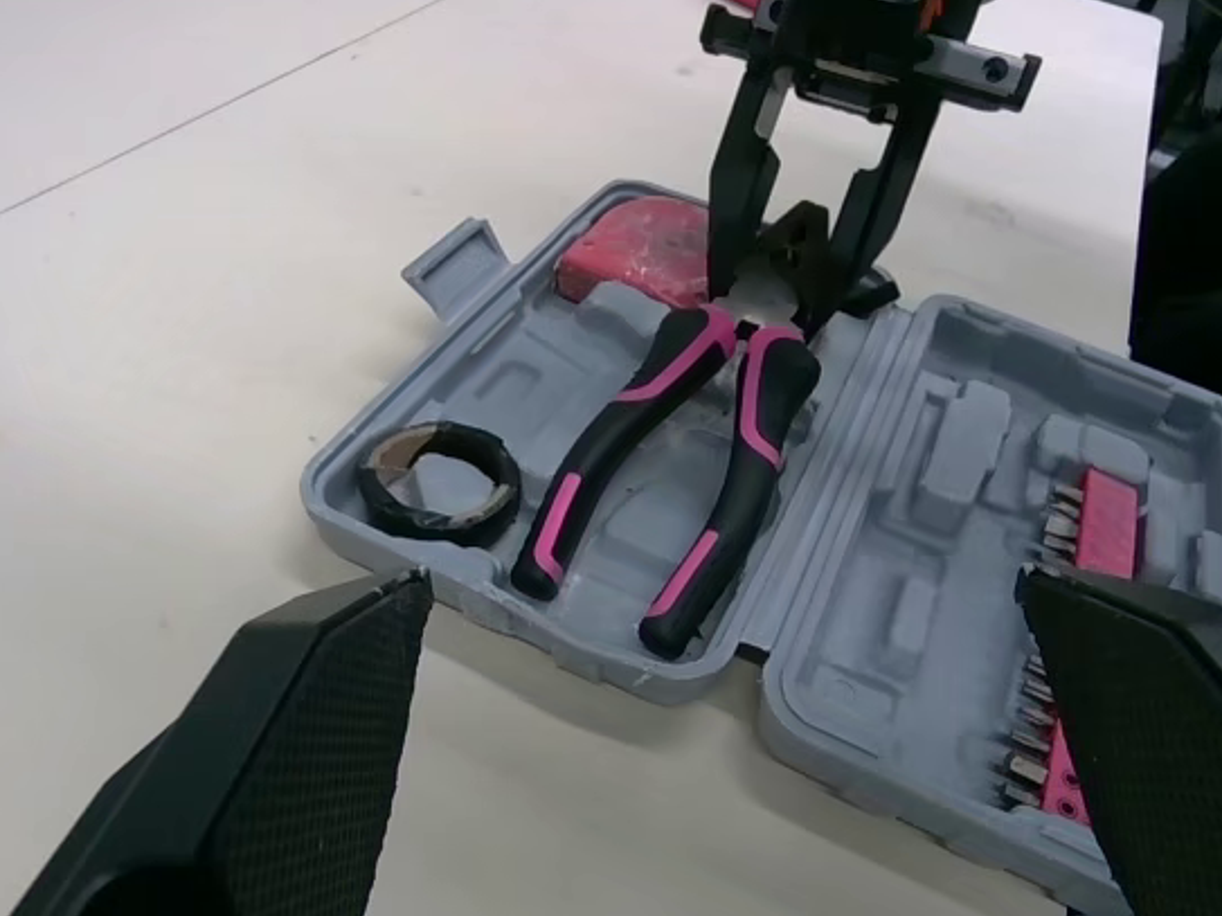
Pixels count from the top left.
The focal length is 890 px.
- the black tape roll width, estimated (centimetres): 4.3
